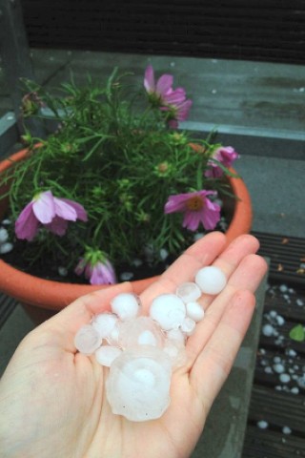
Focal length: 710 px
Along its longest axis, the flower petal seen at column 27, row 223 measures 1 inch.
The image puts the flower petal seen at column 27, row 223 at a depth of 20 inches.
